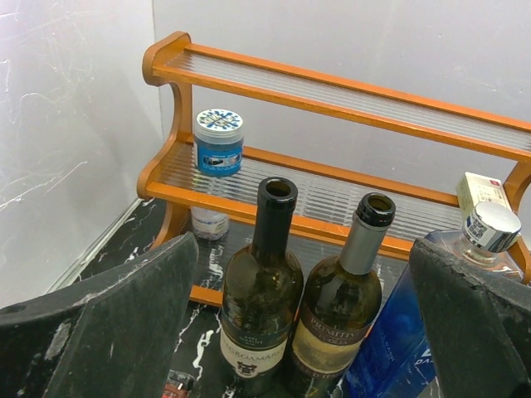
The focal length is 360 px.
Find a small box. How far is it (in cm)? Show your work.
Pixel: (479, 188)
Endpoints: (458, 197), (503, 187)
Span in pixels = sqrt((503 - 458)^2 + (197 - 187)^2) = 46 px
Physical span: about 6.2 cm
Depth = focal length * physical span / span in pixels = 360 * 6.2 / 46 = 48.5 cm
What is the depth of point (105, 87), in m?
0.519
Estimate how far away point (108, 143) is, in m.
0.559
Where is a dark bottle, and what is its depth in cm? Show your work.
Pixel: (262, 278)
Endpoints: (224, 284), (301, 289)
Span in pixels = sqrt((301 - 224)^2 + (289 - 284)^2) = 77 px
Physical span: about 6.8 cm
Depth = focal length * physical span / span in pixels = 360 * 6.8 / 77 = 31.8 cm
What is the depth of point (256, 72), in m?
0.430
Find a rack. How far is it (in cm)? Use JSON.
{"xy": [182, 64], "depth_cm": 40.8}
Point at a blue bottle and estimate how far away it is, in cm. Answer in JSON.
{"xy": [392, 369], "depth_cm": 35.0}
